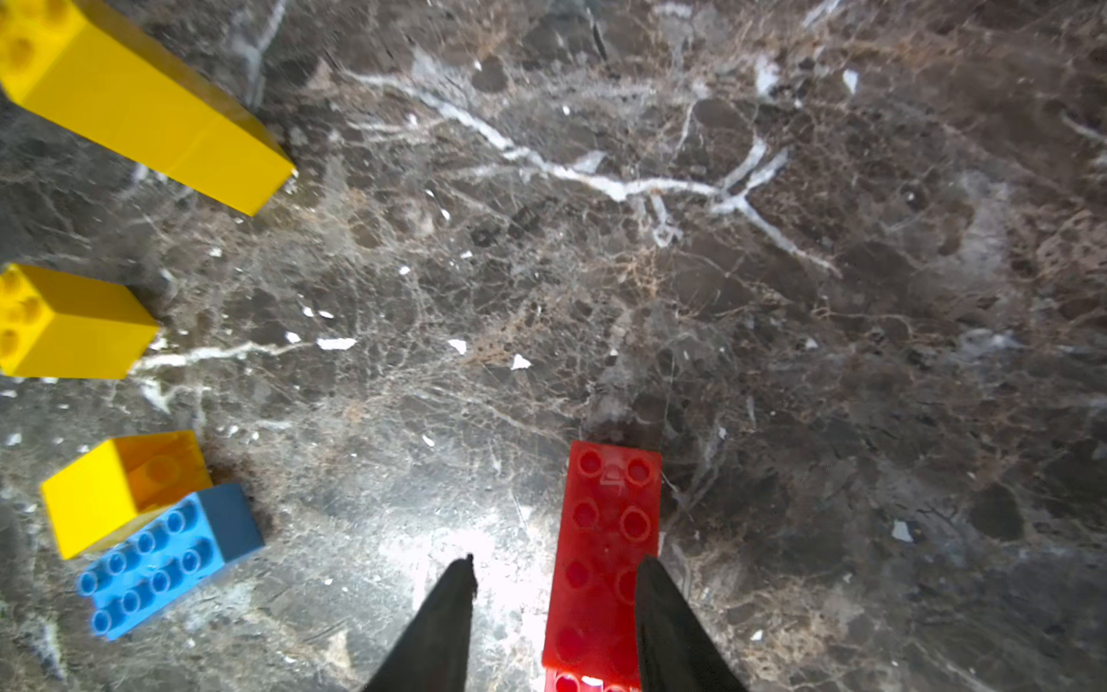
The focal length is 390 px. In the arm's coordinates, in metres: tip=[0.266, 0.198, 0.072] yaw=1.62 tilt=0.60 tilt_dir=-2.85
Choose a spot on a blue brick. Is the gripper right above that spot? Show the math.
Blue brick: pixel (205, 534)
Where the gripper would land: (562, 543)
Error right in the picture ≈ -0.150 m
Error up in the picture ≈ -0.012 m (as if seen from straight overhead; perspective puts the point's pixel above the landing spot)
Picture right, in the arm's axes = (cos(yaw), sin(yaw)) = (cos(1.62), sin(1.62)) = (-0.049, 0.999)
Picture up, in the arm's axes = (-sin(yaw), cos(yaw)) = (-0.999, -0.049)
Move = error right × picture right + error up × picture up = -0.150 × (-0.049, 0.999) + (-0.012) × (-0.999, -0.049) = (0.019, -0.149) m
Target = tip + move = (0.266, 0.198) + (0.019, -0.149) = (0.285, 0.049) m
Length of the move = √(0.019² + (-0.149)²) = 0.150 m
Lined up (within 0.02 m)? 0.150 ≥ 0.02, so no
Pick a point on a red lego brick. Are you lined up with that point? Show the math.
Red lego brick: pixel (613, 486)
Where the gripper would land: (562, 543)
Error right in the picture ≈ 0.016 m
Error up in the picture ≈ 0.015 m
Picture right, in the arm's axes = (cos(yaw), sin(yaw)) = (cos(1.62), sin(1.62)) = (-0.049, 0.999)
Picture up, in the arm's axes = (-sin(yaw), cos(yaw)) = (-0.999, -0.049)
Move = error right × picture right + error up × picture up = 0.016 × (-0.049, 0.999) + 0.015 × (-0.999, -0.049) = (-0.016, 0.015) m
Target = tip + move = (0.266, 0.198) + (-0.016, 0.015) = (0.250, 0.213) m
Length of the move = √((-0.016)² + 0.015²) = 0.022 m
Lined up (within 0.02 m)? 0.022 ≥ 0.02, so no
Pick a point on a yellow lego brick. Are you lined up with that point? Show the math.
Yellow lego brick: pixel (105, 496)
Where the gripper would land: (562, 543)
Error right in the picture ≈ -0.182 m
Error up in the picture ≈ 0.004 m
Picture right, in the arm's axes = (cos(yaw), sin(yaw)) = (cos(1.62), sin(1.62)) = (-0.049, 0.999)
Picture up, in the arm's axes = (-sin(yaw), cos(yaw)) = (-0.999, -0.049)
Move = error right × picture right + error up × picture up = -0.182 × (-0.049, 0.999) + 0.004 × (-0.999, -0.049) = (0.005, -0.182) m
Target = tip + move = (0.266, 0.198) + (0.005, -0.182) = (0.271, 0.016) m
Length of the move = √(0.005² + (-0.182)²) = 0.182 m
Lined up (within 0.02 m)? 0.182 ≥ 0.02, so no
